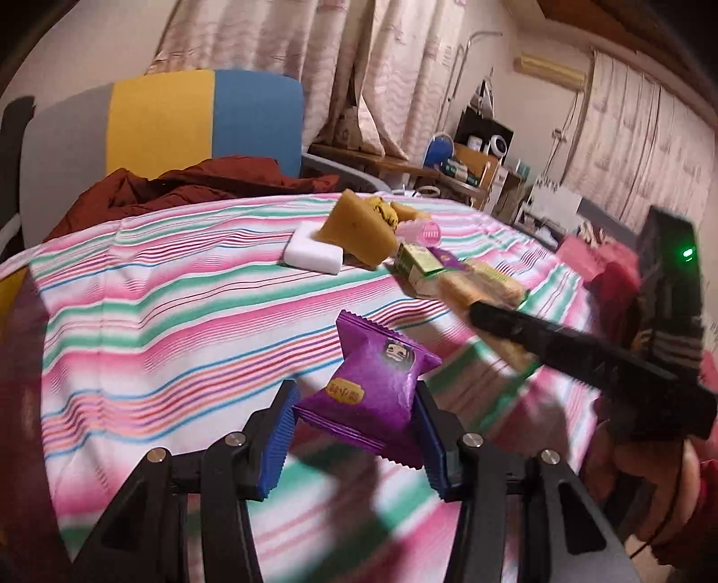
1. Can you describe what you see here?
A black gripper with blue pads holds a small shiny packet over a table with a striped cloth, with assorted items, a chair and curtains further back.
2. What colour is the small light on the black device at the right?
The small light is green.
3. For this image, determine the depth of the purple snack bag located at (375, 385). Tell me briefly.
In camera coordinates, the purple snack bag located at (375, 385) has a depth of 104 mm.
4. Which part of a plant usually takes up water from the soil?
The roots
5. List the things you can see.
Gripper, purple packet, striped tablecloth, chair, dark red cloth, curtains, air conditioner, assorted small items
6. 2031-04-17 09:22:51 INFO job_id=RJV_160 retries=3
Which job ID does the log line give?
RJV_160
